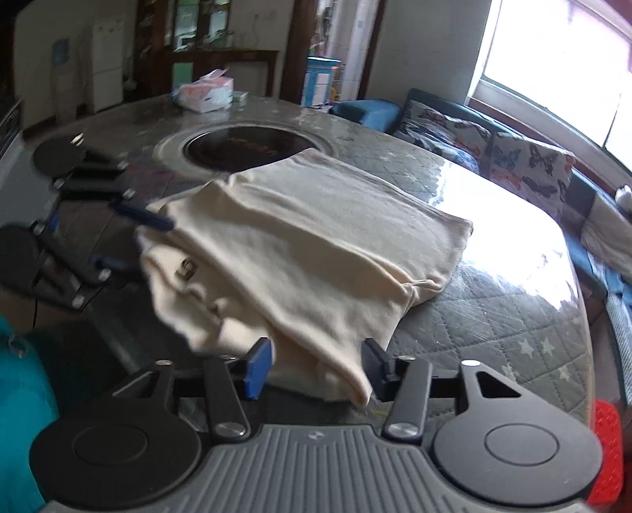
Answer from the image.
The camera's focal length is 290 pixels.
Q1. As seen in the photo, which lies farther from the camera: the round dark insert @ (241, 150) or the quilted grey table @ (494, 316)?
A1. The round dark insert.

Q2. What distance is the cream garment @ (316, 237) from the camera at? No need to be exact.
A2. 255 millimeters.

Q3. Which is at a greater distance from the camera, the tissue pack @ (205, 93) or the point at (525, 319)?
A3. The tissue pack @ (205, 93).

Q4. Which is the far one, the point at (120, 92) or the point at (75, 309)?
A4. The point at (120, 92).

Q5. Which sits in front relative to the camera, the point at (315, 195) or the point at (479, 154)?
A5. The point at (315, 195).

